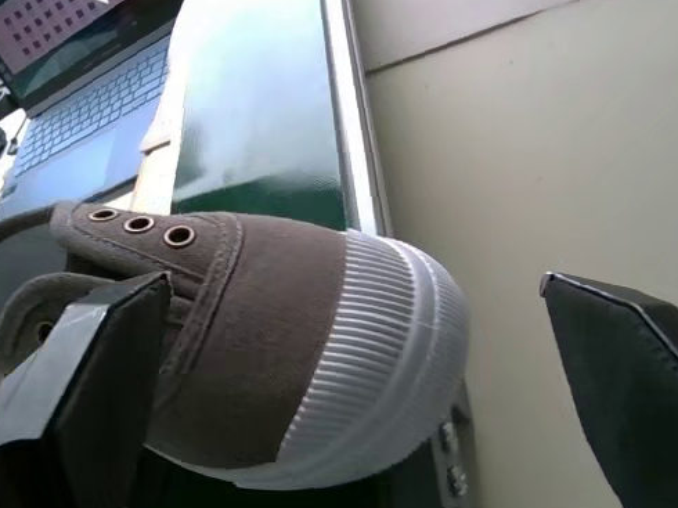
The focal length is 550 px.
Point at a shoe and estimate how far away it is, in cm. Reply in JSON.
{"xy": [316, 345], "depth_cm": 11.5}
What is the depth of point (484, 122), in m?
0.254
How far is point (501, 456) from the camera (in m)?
0.177
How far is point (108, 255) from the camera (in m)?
0.127
